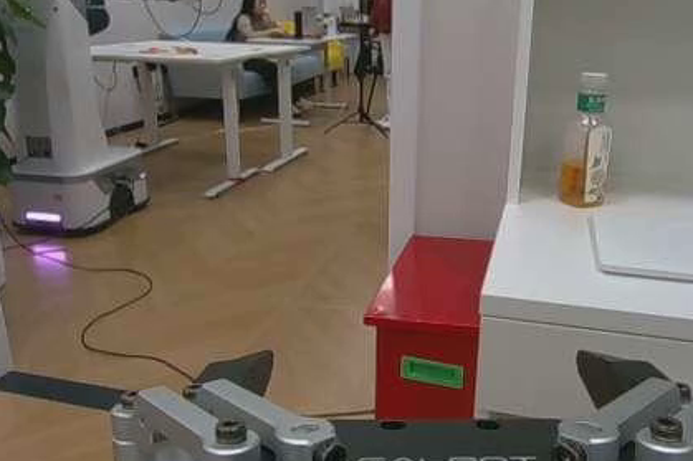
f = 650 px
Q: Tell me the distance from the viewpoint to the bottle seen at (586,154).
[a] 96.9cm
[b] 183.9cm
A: [a]
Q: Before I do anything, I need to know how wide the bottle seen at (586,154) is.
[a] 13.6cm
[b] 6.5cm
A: [b]
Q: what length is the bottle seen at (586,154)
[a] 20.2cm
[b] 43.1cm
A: [a]
